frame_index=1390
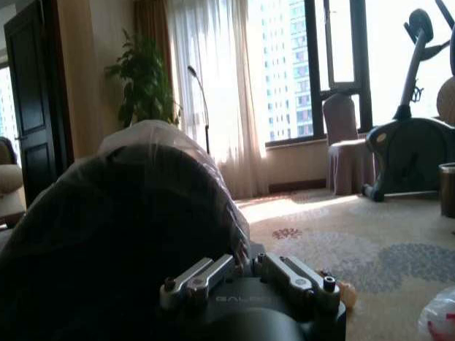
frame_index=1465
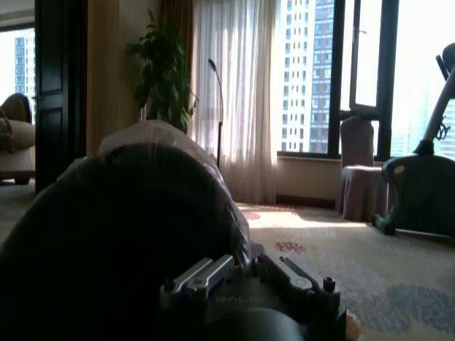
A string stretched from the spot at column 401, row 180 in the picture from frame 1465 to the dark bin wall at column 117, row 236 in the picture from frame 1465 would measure 2.47 m.
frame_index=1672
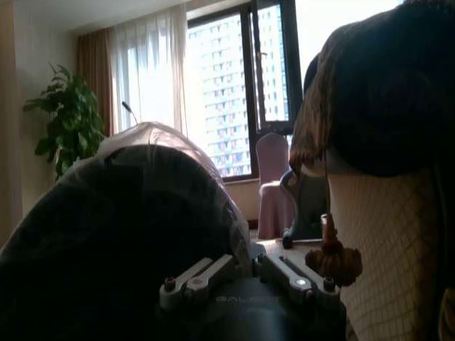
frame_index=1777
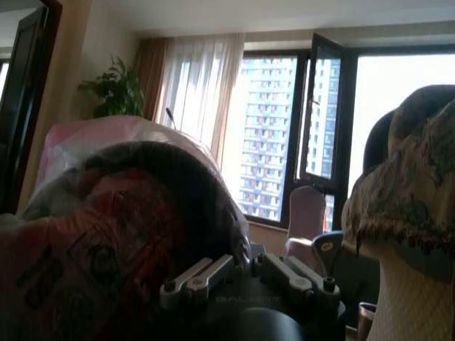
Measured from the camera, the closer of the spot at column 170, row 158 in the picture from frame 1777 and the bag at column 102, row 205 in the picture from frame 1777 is the bag at column 102, row 205 in the picture from frame 1777.
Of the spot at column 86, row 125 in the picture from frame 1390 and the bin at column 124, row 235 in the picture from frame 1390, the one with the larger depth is the spot at column 86, row 125 in the picture from frame 1390.
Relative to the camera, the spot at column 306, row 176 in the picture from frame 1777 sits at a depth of 2.77 m.
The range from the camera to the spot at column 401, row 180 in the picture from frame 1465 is 2.06 m.
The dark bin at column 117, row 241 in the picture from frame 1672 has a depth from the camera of 0.21 m.
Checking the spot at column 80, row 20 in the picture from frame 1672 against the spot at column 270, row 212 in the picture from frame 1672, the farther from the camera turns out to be the spot at column 80, row 20 in the picture from frame 1672.
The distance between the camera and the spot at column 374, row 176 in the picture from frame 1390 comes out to 2.47 m.
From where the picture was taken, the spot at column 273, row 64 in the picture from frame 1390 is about 3.30 m away.
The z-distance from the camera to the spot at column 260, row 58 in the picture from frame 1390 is 3.33 m.
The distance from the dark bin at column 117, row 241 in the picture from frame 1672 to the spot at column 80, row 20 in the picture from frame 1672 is 3.79 m.
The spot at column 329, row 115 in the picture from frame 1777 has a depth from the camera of 2.92 m.
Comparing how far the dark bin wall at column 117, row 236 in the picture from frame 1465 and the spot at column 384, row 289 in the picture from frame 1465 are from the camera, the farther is the spot at column 384, row 289 in the picture from frame 1465.
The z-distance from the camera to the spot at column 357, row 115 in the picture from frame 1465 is 3.03 m.
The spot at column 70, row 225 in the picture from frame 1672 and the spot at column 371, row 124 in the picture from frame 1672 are 0.44 m apart.
